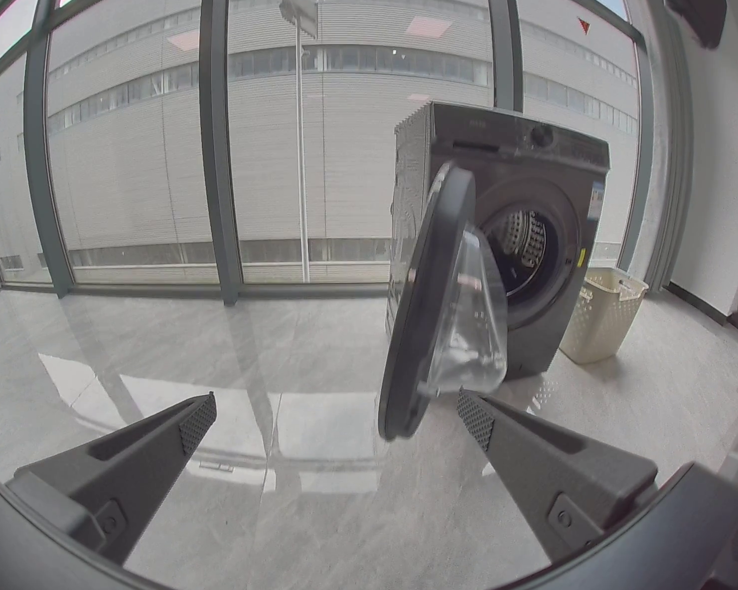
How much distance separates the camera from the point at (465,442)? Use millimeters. Somewhere near 692 mm.
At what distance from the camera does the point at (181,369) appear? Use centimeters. Somewhere near 82.6 cm.
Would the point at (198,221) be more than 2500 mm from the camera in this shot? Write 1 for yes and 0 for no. 0
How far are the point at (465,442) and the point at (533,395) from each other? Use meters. ~0.346 m
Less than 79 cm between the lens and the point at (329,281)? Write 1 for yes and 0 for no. 0
